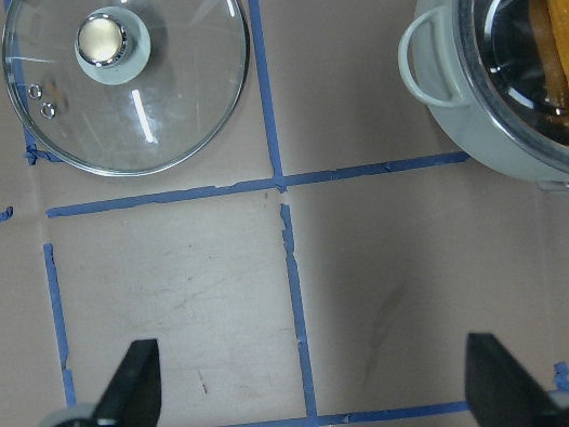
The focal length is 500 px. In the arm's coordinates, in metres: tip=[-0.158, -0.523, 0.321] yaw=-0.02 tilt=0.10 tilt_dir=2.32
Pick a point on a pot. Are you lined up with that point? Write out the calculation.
Pot: pixel (477, 76)
Spot straight below the gripper: (305, 216)
Offset right in the picture ≈ 0.115 m
Offset up in the picture ≈ 0.113 m
Picture right, in the arm's axes = (cos(yaw), sin(yaw)) = (cos(-0.02), sin(-0.02)) = (1.000, -0.020)
Picture up, in the arm's axes = (-sin(yaw), cos(yaw)) = (0.020, 1.000)
Move = offset right × picture right + offset up × picture up = 0.115 × (1.000, -0.020) + 0.113 × (0.020, 1.000) = (0.117, 0.111) m
Goal = tip + move = (-0.158, -0.523) + (0.117, 0.111) = (-0.041, -0.412) m
Distance to move = √(0.117² + 0.111²) = 0.161 m
Lined up (within 0.02 m)? 0.161 ≥ 0.02, so no
